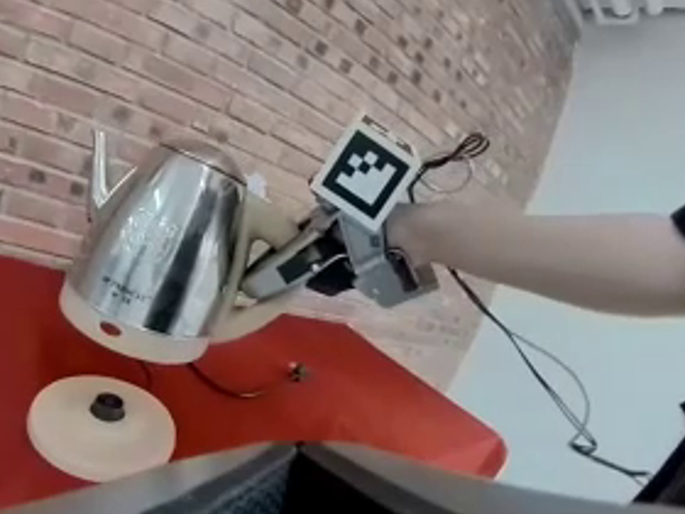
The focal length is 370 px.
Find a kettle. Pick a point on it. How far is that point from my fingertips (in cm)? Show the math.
Where the fingertips would meet: pixel (314, 424), depth ≈ 11.0 cm
Kettle: pixel (152, 282), depth ≈ 29.0 cm
Ahead = object depth - fingertip depth = 29.0 - 11.0 = 18.0 cm
Right of the fingertips ≈ -11.9 cm
Down from the fingertips ≈ -3.1 cm
Total distance = sqrt(ahead^2 + right^2 + down^2) = sqrt(18.0^2 + (-11.9)^2 + (-3.1)^2) = 21.8 cm
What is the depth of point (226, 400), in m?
0.53
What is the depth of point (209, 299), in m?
0.32
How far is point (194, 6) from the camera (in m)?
0.70
